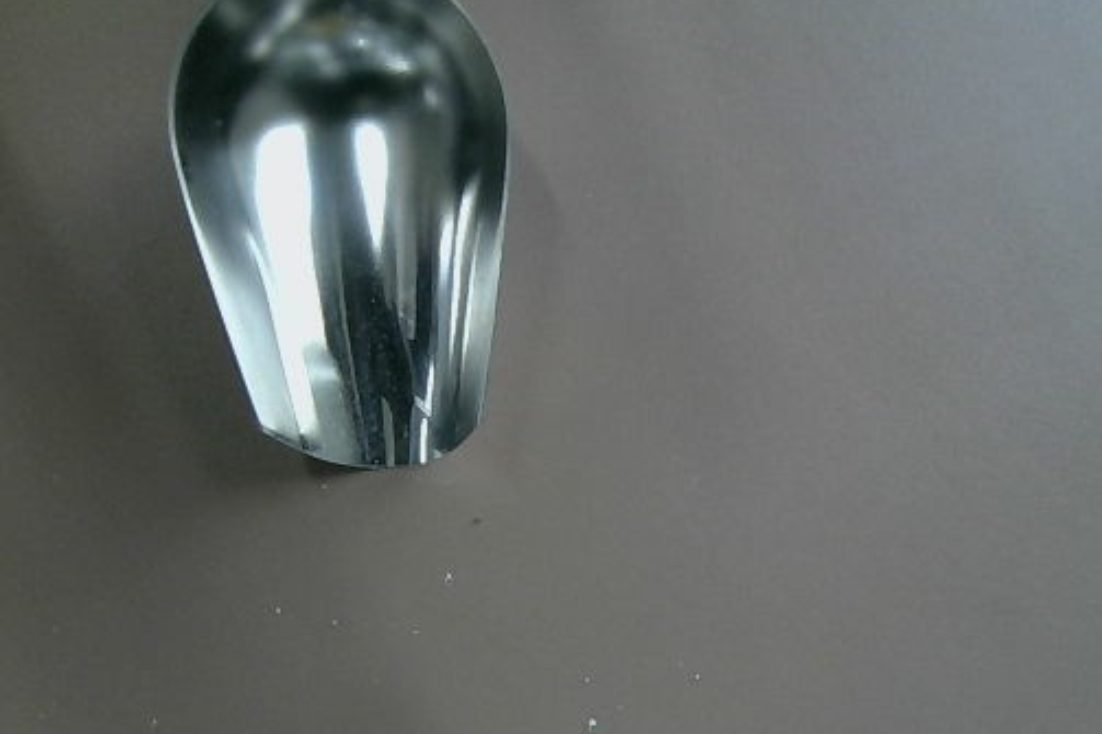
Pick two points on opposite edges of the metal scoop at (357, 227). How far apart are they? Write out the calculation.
Actual span ≈ 8.9 cm
Endpoints: (193, 227), (502, 227)
Span in the image = 502 - 193 = 309 px
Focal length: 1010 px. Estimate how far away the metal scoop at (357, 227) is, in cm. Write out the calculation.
Depth = focal length · actual span / span in the image = 1010 · 8.9 / 309 = 29.1 cm
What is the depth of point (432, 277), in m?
0.31
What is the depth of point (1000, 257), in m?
0.34
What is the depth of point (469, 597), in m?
0.33
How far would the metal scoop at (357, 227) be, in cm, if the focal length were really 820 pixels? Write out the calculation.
Depth = focal length · actual span / span in the image = 820 · 8.9 / 309 = 23.6 cm
